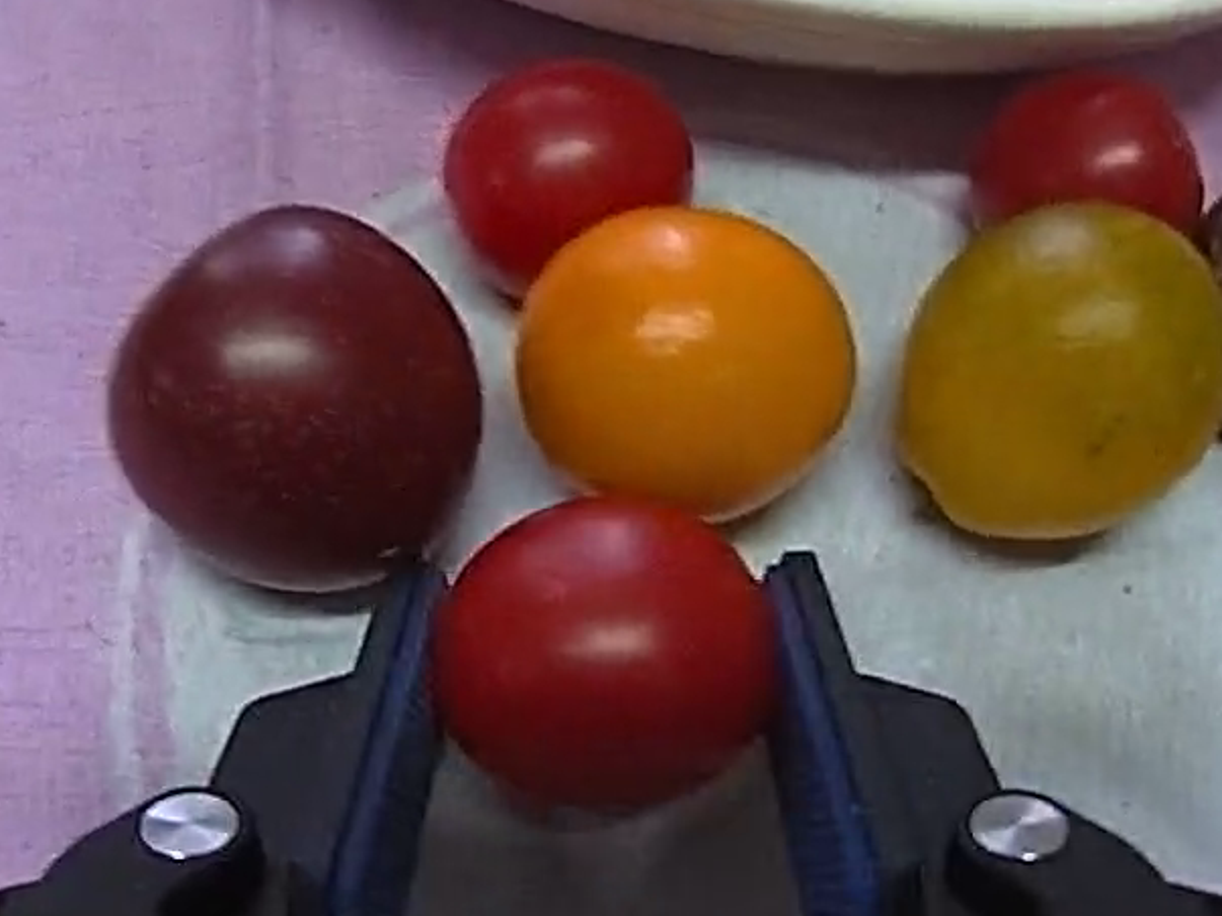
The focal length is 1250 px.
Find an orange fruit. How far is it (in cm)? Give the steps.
Pixel: (685, 361)
Endpoints: (520, 318), (852, 400)
Span in pixels = sqrt((852 - 520)^2 + (400 - 318)^2) = 342 px
Physical span ≈ 3.6 cm
Distance = focal length * physical span / span in pixels = 1250 * 3.6 / 342 = 13.2 cm
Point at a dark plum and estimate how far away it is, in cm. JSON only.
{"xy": [292, 396], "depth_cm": 11.3}
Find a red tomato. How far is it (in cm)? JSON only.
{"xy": [604, 653], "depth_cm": 10.4}
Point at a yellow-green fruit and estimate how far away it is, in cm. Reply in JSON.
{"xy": [1062, 369], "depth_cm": 12.3}
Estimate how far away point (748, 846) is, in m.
0.119
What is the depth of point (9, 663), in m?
0.123
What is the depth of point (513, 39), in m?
0.187
